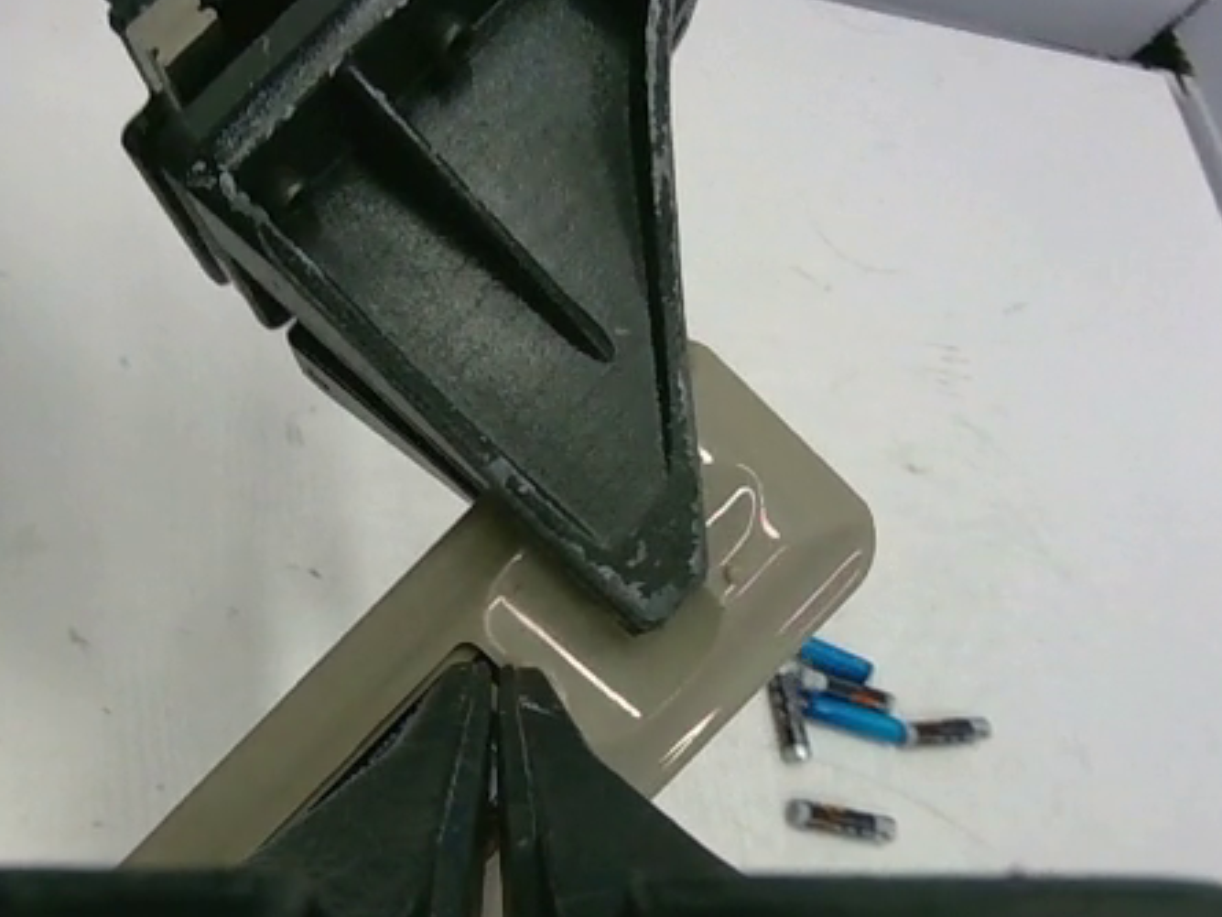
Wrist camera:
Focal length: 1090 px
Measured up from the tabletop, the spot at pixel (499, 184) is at 0.243 m.
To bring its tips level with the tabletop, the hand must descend 0.211 m.
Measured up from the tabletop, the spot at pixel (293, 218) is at 0.237 m.
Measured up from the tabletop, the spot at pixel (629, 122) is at 0.250 m.
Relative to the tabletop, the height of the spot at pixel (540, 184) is 0.244 m.
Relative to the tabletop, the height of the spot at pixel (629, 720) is 0.219 m.
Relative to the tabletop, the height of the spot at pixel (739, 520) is 0.231 m.
